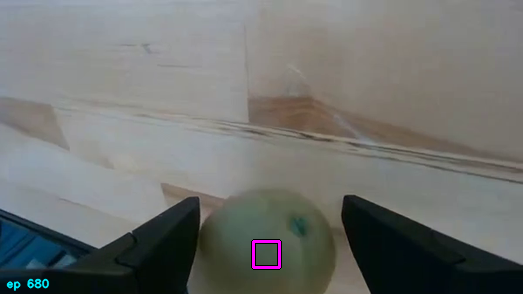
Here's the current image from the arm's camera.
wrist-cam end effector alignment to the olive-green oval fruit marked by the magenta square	0.5 centimeters to the left, 1.0 centimeters down
